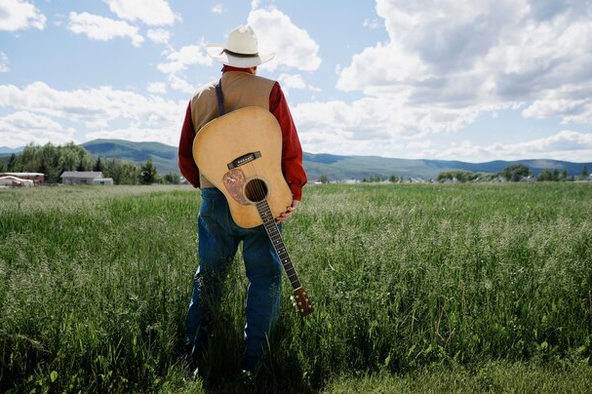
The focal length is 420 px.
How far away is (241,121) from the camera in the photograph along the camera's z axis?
350 cm

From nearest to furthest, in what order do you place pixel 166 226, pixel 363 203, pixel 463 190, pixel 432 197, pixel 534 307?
pixel 534 307, pixel 166 226, pixel 363 203, pixel 432 197, pixel 463 190

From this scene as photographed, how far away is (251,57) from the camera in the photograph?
3723mm

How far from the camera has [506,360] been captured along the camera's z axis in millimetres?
4034

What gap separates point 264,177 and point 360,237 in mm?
4032

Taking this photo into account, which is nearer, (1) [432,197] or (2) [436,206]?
(2) [436,206]

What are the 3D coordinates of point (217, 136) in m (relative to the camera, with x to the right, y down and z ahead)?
(-0.67, -0.52, 3.55)

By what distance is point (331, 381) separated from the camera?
373 cm

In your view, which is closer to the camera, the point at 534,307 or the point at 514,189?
the point at 534,307

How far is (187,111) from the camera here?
3907mm

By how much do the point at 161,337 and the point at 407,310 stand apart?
2.60 m

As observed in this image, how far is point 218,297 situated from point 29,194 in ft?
78.4

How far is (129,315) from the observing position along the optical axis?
4002 millimetres

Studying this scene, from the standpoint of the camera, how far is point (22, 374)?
3489 millimetres

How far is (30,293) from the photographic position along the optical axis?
4.20 m

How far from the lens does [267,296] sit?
147 inches

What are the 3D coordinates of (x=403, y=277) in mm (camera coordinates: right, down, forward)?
(1305, 979, 5075)

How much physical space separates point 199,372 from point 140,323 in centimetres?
77

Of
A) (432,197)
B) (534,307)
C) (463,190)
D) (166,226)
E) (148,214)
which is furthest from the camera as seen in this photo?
(463,190)

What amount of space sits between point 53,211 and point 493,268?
11.4m

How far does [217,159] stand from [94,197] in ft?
62.2

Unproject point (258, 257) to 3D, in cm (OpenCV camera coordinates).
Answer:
(-33, 55, 375)

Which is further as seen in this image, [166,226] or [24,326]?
[166,226]
